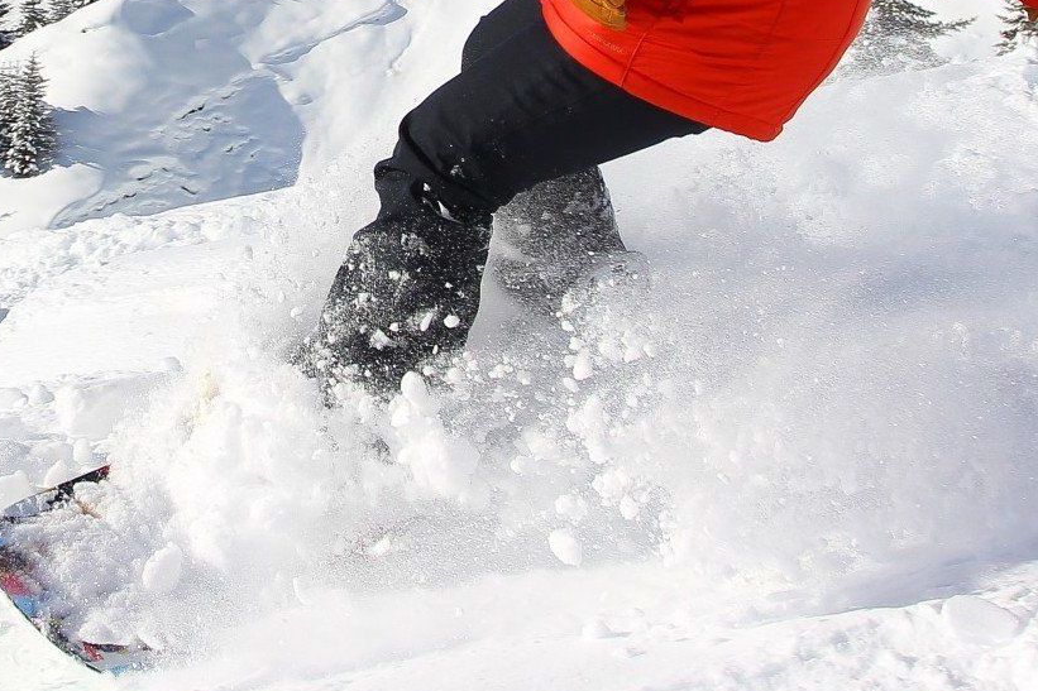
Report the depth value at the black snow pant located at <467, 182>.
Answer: 72.5 inches
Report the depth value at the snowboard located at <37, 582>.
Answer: 72.4 inches
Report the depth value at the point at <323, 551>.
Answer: 71.9 inches
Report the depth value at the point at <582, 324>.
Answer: 78.6 inches
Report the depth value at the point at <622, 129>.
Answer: 69.5 inches
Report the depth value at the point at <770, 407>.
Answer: 72.4 inches
